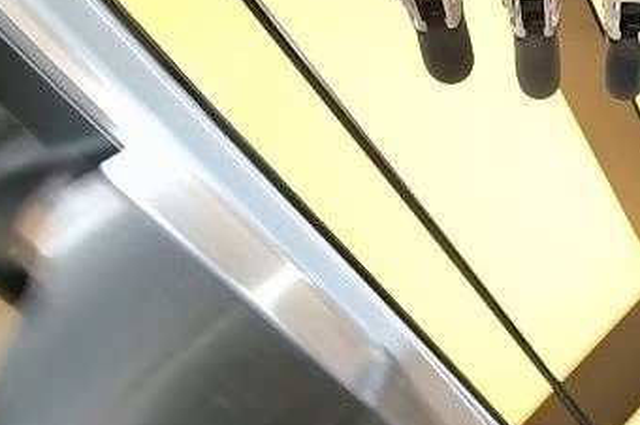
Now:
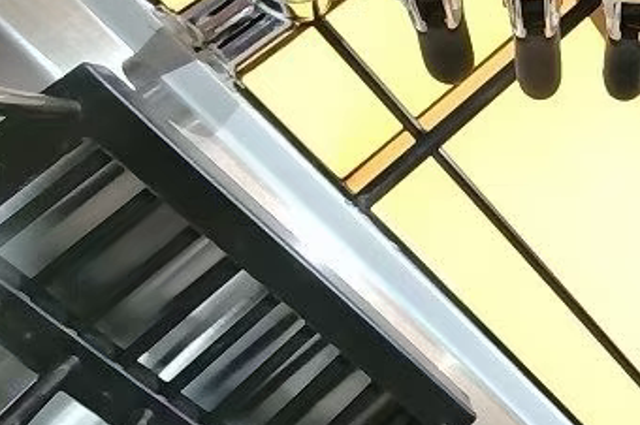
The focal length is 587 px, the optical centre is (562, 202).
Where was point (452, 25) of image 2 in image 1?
on the gripper
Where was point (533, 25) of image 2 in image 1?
on the gripper
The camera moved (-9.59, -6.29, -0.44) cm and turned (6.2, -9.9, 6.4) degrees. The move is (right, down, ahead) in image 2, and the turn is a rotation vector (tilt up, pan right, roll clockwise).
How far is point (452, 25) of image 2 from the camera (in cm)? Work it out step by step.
In image 1: it moves with the camera, so can't triangulate
Depth by eye ≈ 15.5 cm
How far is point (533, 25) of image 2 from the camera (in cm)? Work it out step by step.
In image 1: it moves with the camera, so can't triangulate
Depth by eye ≈ 16.8 cm
